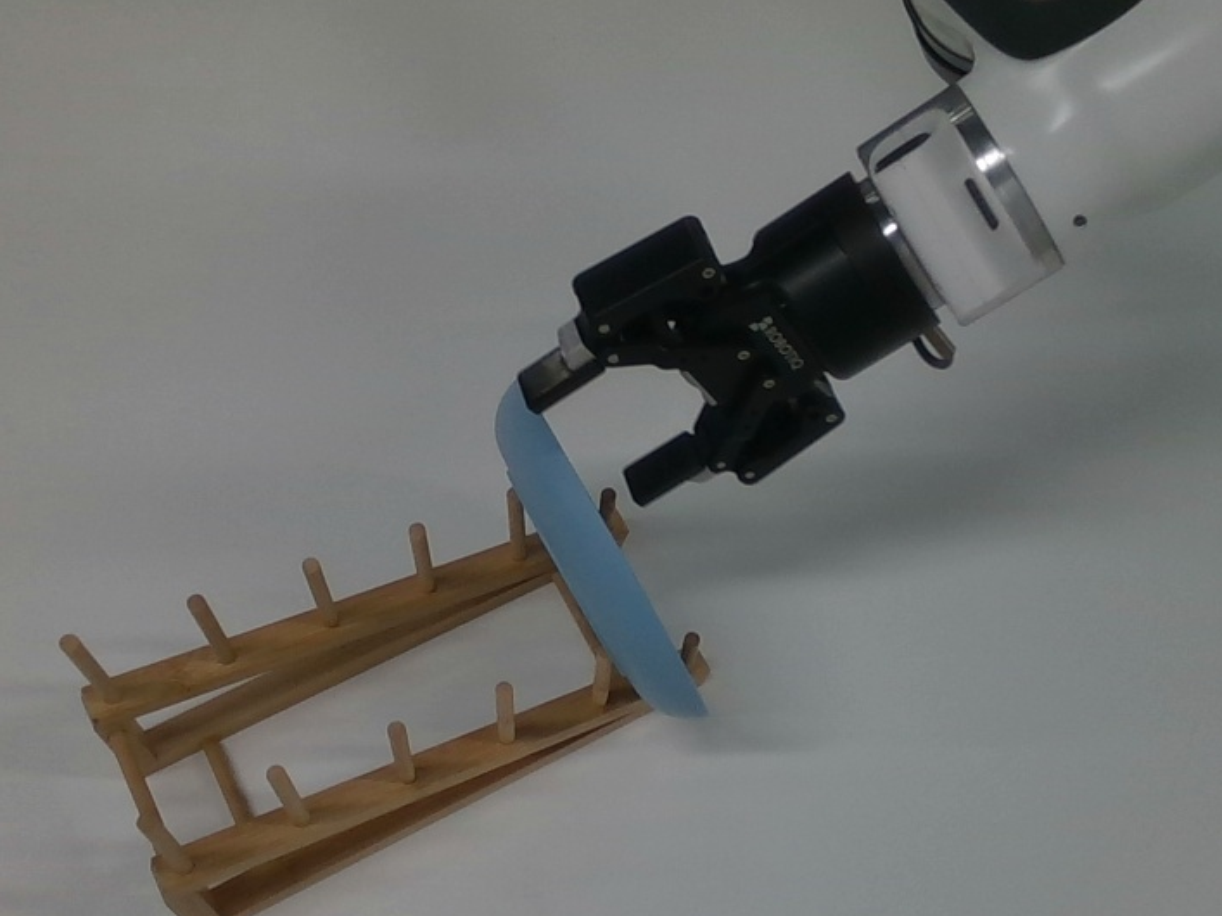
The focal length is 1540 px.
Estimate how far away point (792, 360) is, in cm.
67.0
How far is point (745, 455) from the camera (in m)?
0.721
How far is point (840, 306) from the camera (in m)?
0.623
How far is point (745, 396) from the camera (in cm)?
67.7
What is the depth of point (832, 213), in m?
0.625
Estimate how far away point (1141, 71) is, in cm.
58.0
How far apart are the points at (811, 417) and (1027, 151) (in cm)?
16.1
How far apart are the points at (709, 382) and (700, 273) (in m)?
0.066
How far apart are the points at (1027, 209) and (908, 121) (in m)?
0.060
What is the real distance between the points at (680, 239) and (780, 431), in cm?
12.9
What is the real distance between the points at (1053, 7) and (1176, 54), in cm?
4.9
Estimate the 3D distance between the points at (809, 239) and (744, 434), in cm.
10.2
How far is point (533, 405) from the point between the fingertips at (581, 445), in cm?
4.9
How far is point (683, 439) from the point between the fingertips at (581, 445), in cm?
5.5
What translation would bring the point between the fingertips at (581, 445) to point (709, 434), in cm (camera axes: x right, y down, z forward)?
5.9, -0.6, 2.4
